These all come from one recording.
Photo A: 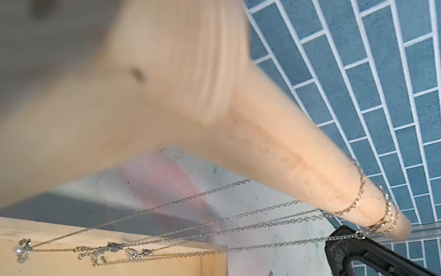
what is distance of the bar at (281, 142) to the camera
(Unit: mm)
65
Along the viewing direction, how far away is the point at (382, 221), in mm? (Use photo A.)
130
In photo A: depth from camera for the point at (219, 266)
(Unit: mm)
364
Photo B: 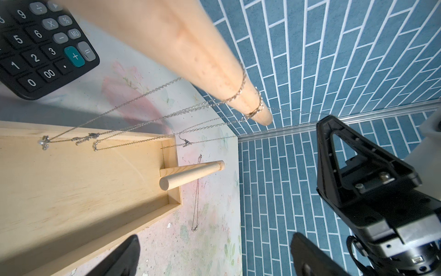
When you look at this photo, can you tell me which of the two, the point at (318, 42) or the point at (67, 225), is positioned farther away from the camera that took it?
point at (318, 42)
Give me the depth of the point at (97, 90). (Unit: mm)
247
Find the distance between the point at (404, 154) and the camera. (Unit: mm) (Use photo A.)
580
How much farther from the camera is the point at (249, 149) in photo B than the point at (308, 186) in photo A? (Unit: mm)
837
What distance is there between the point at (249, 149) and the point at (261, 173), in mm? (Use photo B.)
143
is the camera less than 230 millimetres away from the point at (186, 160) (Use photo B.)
nope
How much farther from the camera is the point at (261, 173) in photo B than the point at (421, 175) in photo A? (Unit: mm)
243
